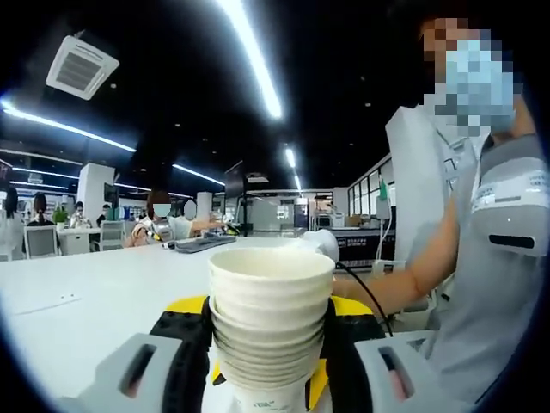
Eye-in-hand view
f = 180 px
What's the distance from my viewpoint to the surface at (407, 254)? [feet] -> About 6.6 feet.
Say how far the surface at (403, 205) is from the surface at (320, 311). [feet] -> 9.4 feet
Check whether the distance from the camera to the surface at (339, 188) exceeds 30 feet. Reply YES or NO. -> NO
